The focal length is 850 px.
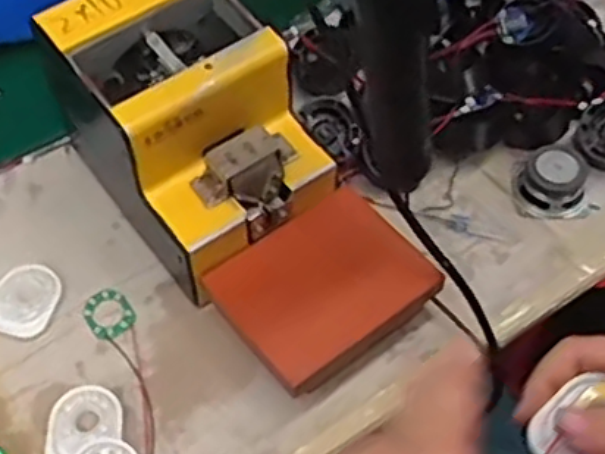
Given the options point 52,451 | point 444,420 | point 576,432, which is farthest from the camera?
point 52,451

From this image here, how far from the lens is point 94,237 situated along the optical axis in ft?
2.138

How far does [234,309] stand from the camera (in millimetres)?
568

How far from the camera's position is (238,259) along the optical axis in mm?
579

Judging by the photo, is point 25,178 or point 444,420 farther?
point 25,178

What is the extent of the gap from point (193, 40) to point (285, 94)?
0.276ft

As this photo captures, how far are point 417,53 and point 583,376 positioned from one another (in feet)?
0.596

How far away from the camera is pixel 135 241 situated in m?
0.641

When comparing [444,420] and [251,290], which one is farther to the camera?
[251,290]

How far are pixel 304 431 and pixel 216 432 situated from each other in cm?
5.8

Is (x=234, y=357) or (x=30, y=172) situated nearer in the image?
(x=234, y=357)

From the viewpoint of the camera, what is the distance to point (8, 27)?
0.715 metres

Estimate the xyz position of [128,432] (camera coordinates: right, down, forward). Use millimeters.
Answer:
(-115, 136, 560)

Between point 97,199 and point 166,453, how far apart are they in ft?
0.714

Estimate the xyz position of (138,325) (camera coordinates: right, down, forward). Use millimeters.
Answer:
(-117, 70, 606)

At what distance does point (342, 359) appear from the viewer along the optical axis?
0.555m

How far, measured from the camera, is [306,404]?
0.565 metres

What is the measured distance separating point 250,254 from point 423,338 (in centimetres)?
13.3

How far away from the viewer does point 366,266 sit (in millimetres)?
579

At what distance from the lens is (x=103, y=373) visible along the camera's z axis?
586 millimetres

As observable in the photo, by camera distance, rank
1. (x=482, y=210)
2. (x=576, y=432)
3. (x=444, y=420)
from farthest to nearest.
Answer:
(x=482, y=210), (x=576, y=432), (x=444, y=420)

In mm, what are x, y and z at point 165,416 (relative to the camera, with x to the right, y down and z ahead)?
(-92, 127, 566)

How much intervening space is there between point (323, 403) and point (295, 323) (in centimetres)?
5.7
